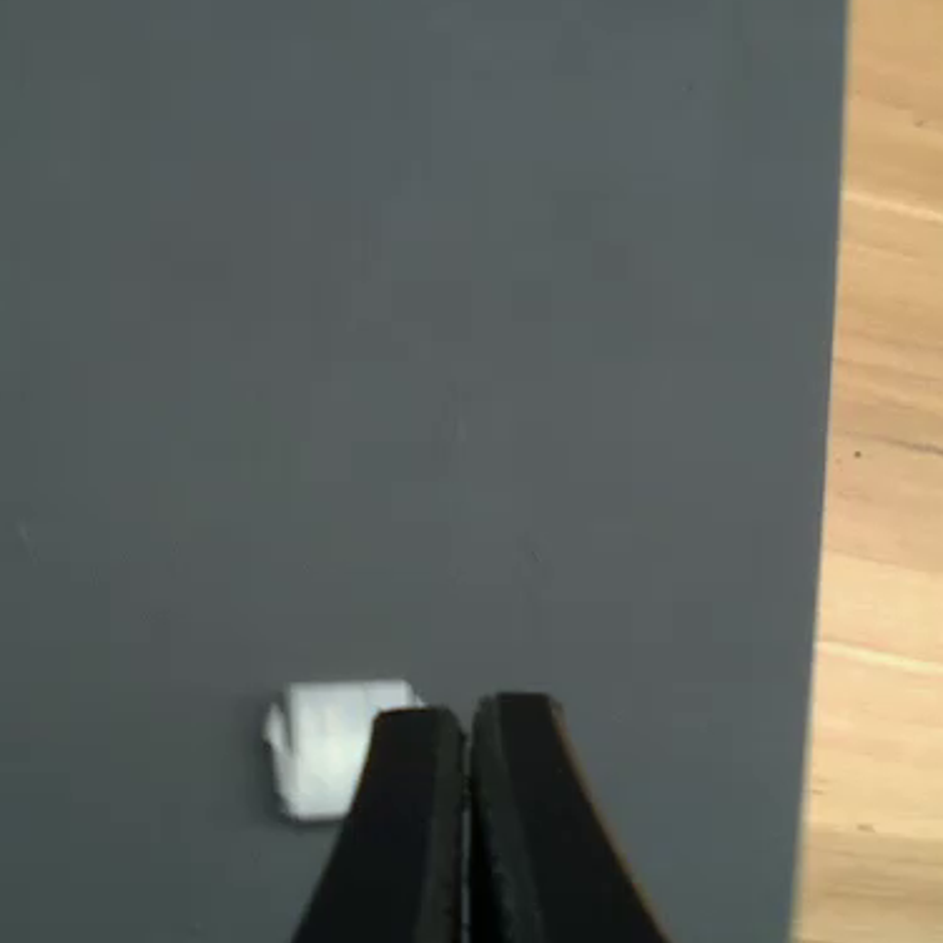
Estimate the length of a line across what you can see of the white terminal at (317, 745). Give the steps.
Physical size ≈ 2.8 cm
Opposite edges: (279, 802), (363, 680)
Size in pixels = √((363 − 279)² + (802 − 680)²) = 148 px
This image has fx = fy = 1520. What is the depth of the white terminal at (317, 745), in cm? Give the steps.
Distance = focal length × physical size / size in pixels = 1520 × 2.8 / 148 = 28.8 cm
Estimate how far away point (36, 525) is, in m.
0.293
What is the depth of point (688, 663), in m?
0.319
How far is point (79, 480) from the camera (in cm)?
29.7
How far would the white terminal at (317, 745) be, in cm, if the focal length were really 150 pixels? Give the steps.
Distance = focal length × physical size / size in pixels = 150 × 2.8 / 148 = 2.8 cm
